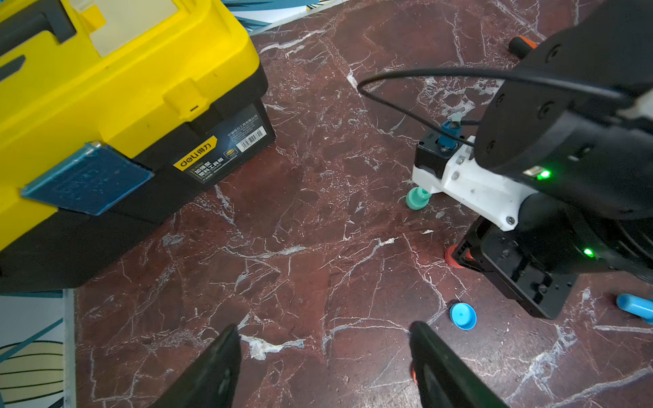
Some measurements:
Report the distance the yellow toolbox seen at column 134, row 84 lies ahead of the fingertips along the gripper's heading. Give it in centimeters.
13.4
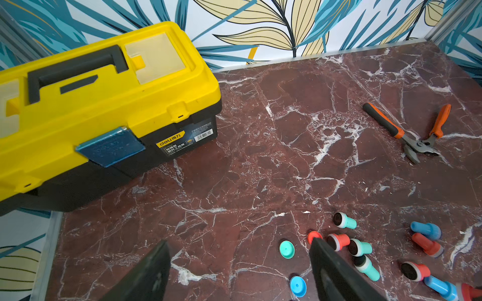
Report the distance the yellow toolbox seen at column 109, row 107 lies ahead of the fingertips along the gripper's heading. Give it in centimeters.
15.5
